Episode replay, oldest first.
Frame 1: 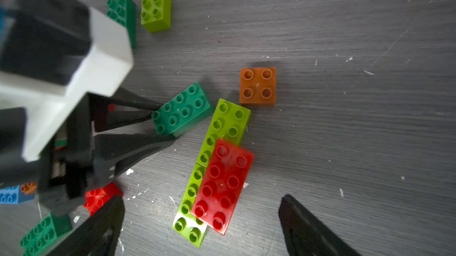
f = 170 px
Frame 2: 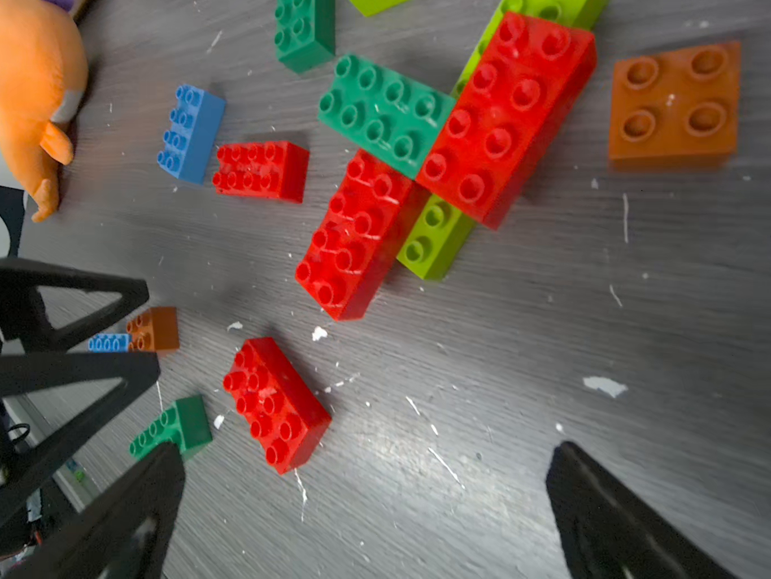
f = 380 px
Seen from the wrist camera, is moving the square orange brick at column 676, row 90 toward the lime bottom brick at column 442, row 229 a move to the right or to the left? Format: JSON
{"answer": "left"}
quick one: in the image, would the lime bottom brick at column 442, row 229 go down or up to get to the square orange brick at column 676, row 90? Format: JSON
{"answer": "up"}
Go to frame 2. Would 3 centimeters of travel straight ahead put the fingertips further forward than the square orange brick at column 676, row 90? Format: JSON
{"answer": false}
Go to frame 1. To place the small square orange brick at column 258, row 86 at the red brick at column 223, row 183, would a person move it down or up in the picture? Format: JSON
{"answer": "down"}
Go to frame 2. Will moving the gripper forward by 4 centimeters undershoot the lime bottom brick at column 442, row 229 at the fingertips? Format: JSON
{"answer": true}
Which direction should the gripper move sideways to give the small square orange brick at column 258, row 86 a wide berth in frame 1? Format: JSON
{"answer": "left"}
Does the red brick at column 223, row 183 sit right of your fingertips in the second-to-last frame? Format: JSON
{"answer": true}
